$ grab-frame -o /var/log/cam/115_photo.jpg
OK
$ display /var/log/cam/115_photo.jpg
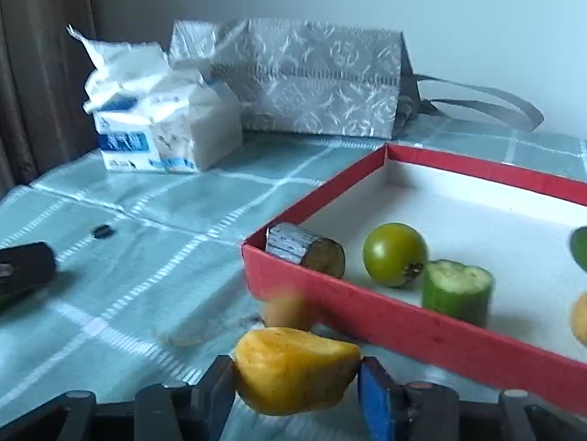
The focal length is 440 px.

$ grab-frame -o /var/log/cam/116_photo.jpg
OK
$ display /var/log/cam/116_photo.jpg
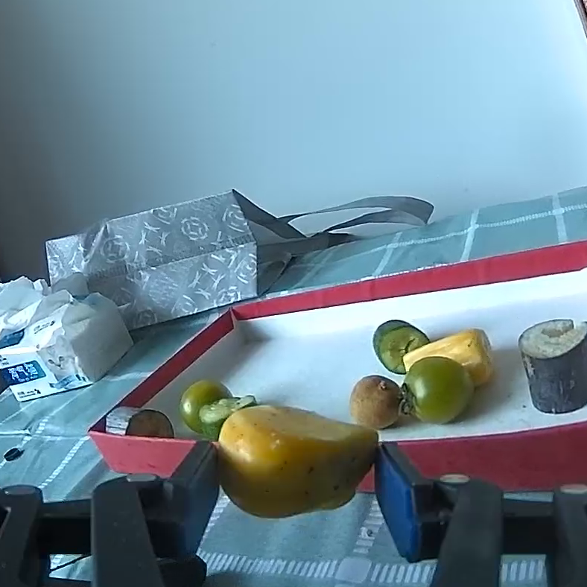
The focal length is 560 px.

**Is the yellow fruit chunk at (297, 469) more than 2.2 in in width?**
No.

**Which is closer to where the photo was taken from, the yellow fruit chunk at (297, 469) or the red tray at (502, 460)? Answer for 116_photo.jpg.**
The yellow fruit chunk.

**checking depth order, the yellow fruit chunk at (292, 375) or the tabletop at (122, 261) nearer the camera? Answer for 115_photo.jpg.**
The yellow fruit chunk.

